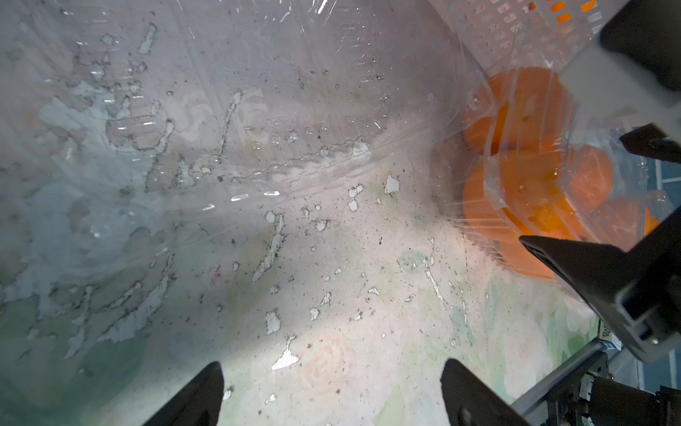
Q: Estimate how far from the lens the spot at <236, 308> is. I need it in millimetres. Digits only.
A: 133
Q: From where the camera stands, is the spot at <372, 119> or the spot at <247, 382> closer?
A: spot at <247, 382>
Q: Estimate the real-world distance between the spot at <546, 300> and the spot at <330, 150>. I need it in millimetres. Digits only.
A: 353
Q: Checking: how far is the spot at <546, 300> from my camera right now in millimetres? Digits only.
A: 317
Q: How far does the camera sit from the spot at <330, 150> in millimetres? Digits only.
A: 165
Q: Nearer to camera: the spot at <192, 329>, or the spot at <377, 30>?
A: spot at <192, 329>
Q: How far apart are the spot at <247, 382> and the spot at <372, 119> in real space, point to point in millimetres? Digits only.
A: 184
